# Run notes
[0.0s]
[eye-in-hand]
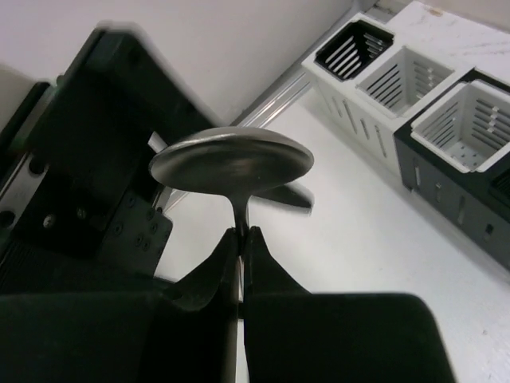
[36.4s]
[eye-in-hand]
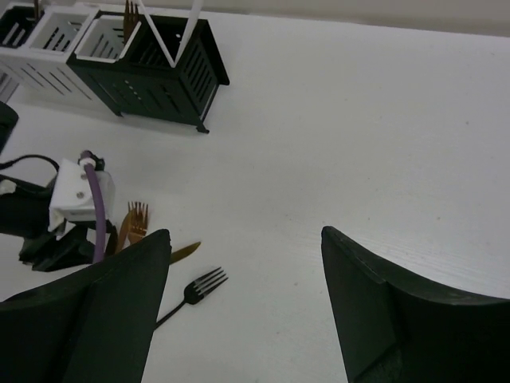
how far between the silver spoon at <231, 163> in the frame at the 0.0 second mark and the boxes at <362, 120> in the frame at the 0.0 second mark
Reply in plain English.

Approximately 33.6 centimeters.

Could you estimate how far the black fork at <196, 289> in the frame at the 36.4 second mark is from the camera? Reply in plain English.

Around 41.3 centimeters.

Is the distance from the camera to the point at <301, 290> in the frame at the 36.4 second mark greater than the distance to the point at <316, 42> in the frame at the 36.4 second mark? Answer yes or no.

no

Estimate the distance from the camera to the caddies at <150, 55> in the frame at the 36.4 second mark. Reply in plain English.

The camera is 46.5 centimeters from the caddies at <150, 55> in the frame at the 36.4 second mark.

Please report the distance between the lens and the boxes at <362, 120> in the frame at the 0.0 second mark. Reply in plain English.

I'd estimate 40.2 centimeters.

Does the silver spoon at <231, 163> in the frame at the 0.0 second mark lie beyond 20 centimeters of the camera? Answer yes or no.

no

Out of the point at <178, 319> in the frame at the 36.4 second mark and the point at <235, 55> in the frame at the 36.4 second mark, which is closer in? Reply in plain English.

Should be the point at <178, 319> in the frame at the 36.4 second mark.

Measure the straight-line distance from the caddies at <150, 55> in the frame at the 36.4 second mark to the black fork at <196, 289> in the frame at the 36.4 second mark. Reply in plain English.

34.3 centimeters or so.

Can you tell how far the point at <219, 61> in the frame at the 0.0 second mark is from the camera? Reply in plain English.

That's 63.5 centimeters.

